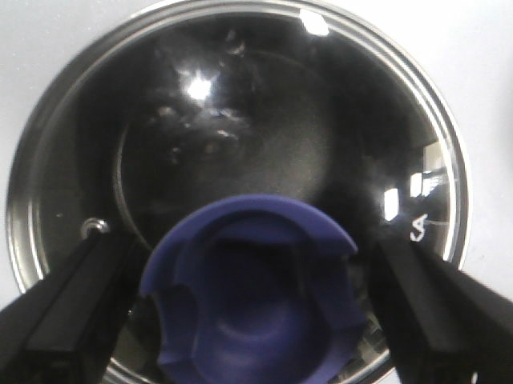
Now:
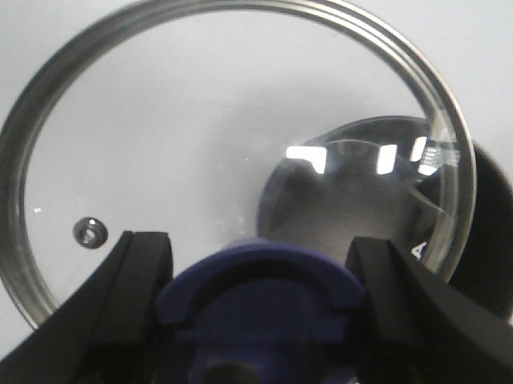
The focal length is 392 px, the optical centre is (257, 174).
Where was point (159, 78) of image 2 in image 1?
out of view
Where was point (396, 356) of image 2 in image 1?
on the gripper
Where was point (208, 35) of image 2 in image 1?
out of view
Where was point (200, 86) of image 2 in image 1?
out of view
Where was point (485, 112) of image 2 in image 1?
out of view
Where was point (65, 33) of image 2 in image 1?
out of view
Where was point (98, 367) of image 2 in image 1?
on the gripper
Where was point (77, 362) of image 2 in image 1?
on the gripper
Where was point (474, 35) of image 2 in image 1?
out of view
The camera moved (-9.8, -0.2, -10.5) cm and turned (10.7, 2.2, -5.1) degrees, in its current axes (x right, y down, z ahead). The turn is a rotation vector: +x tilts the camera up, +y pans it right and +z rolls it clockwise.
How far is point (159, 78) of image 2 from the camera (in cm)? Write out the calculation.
Same point in image 1: out of view, so can't triangulate
Depth by eye ≈ 31.0 cm
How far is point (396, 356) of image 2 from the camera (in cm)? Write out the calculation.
Same point in image 1: it moves with the camera, so can't triangulate
Depth by eye ≈ 8.0 cm
